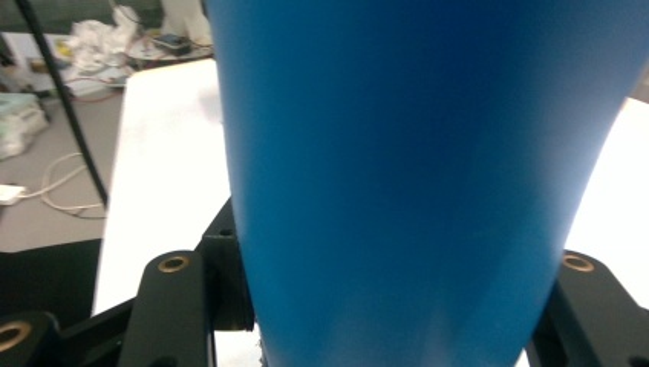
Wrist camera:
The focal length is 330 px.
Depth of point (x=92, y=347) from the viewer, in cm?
It's roughly 6.5cm from the lens.

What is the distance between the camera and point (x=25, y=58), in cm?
Point (x=25, y=58) sits about 351.6cm away.

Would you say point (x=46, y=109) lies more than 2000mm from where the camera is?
Yes

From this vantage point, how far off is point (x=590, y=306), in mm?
Around 62mm.

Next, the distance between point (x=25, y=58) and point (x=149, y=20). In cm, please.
Roughly 142.3cm in a straight line.

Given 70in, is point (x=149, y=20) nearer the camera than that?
No

